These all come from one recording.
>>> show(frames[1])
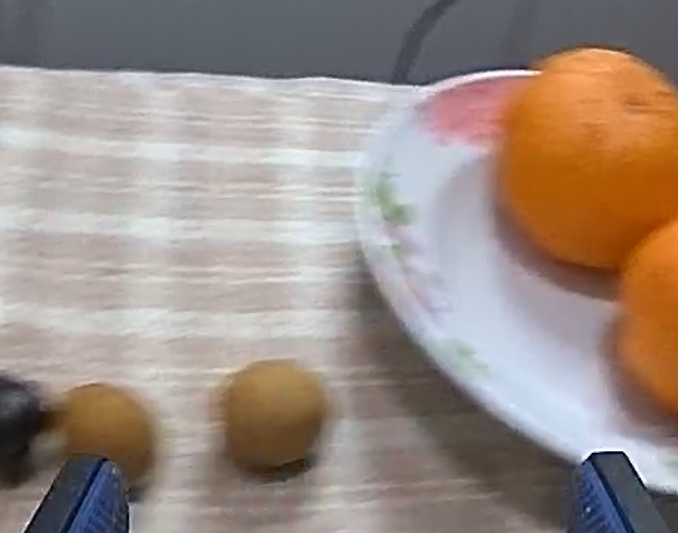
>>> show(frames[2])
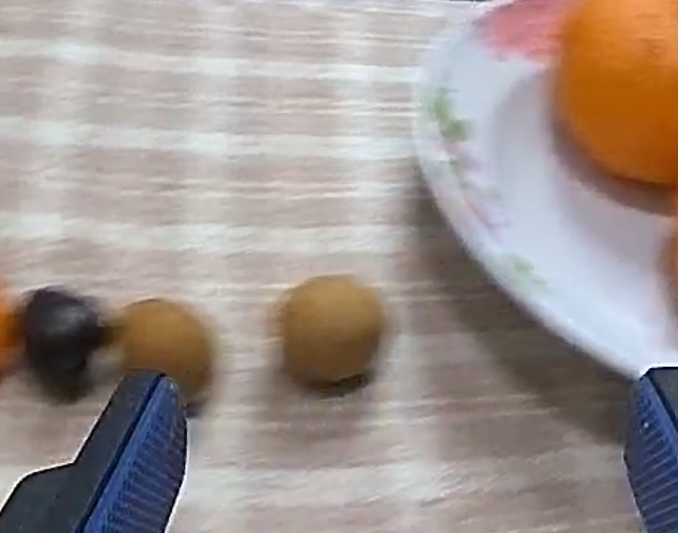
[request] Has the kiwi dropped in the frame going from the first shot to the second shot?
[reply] no
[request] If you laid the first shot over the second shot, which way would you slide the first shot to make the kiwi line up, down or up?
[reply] up
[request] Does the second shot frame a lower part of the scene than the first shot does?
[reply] yes
